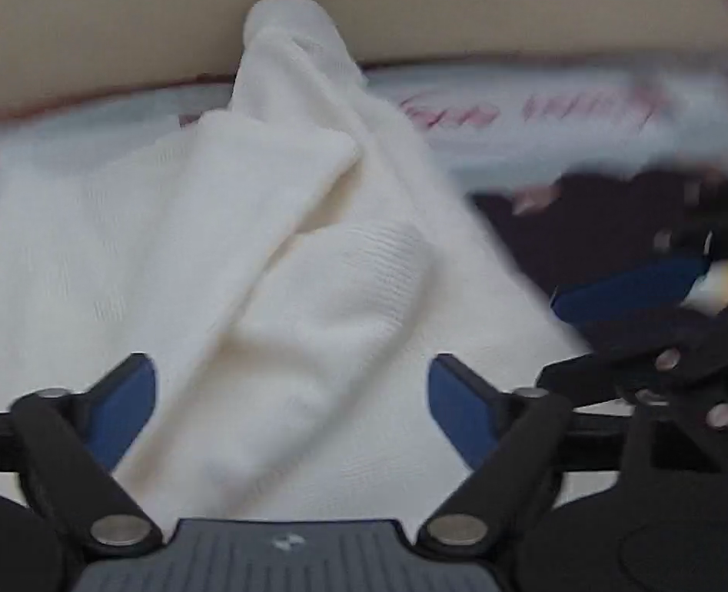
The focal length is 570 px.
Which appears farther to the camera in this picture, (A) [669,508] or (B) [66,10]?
(B) [66,10]

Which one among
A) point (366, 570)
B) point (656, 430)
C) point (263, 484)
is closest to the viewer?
point (366, 570)

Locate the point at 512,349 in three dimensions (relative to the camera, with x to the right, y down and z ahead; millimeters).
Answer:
(62, 22, 232)

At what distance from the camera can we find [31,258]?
0.26 meters

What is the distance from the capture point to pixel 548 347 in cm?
23.4

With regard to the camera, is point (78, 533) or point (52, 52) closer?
point (78, 533)

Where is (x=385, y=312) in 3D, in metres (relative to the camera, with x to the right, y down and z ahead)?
(0.009, 0.007, 0.227)

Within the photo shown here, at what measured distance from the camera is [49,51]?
374 millimetres

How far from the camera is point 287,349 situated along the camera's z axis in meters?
0.21

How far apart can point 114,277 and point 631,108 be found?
39.9 centimetres

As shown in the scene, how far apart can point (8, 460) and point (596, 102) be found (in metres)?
0.44

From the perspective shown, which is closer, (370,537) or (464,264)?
(370,537)

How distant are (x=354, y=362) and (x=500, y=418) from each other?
4.29 inches

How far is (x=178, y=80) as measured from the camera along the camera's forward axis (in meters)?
0.42

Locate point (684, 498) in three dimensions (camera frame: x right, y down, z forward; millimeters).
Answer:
(47, 29, 69)

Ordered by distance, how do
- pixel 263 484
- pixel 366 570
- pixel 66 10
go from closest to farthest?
pixel 366 570, pixel 263 484, pixel 66 10

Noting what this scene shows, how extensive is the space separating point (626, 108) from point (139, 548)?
45.9 cm

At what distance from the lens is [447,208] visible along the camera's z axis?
28.8 centimetres

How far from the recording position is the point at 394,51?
433 mm

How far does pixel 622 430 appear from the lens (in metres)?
0.10

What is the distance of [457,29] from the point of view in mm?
424

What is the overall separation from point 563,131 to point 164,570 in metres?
0.37

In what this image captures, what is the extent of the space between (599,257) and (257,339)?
180 millimetres
